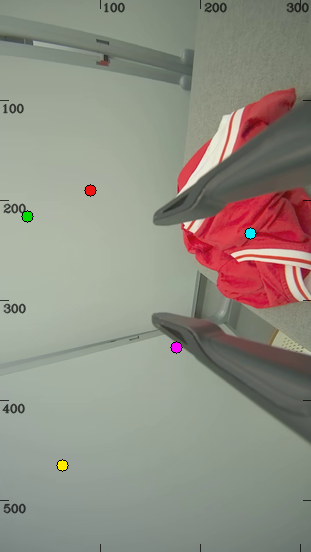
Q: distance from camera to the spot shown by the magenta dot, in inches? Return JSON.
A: {"estimate_in": 27.7}
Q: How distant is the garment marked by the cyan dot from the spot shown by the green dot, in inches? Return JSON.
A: {"estimate_in": 25.0}
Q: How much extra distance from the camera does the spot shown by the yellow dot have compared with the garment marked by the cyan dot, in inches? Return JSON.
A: {"estimate_in": 7.2}
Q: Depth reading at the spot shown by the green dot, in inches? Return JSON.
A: {"estimate_in": 24.6}
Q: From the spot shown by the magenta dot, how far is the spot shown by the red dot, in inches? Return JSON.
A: {"estimate_in": 22.9}
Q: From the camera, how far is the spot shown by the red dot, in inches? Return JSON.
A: {"estimate_in": 26.0}
